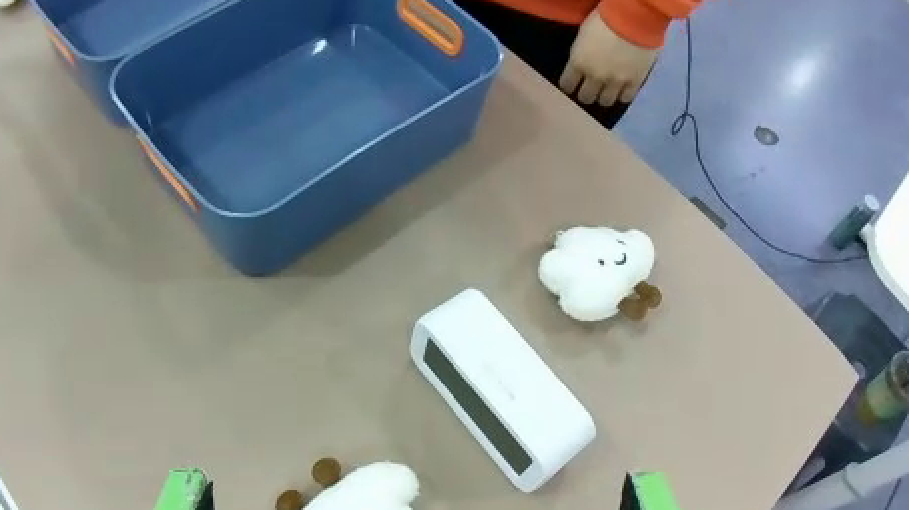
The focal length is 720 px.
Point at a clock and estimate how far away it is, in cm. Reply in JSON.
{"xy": [501, 389], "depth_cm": 45.2}
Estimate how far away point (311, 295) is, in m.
0.55
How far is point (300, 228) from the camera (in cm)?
52.4
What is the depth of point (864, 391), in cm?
103.2
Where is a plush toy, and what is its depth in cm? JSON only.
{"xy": [595, 269], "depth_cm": 52.7}
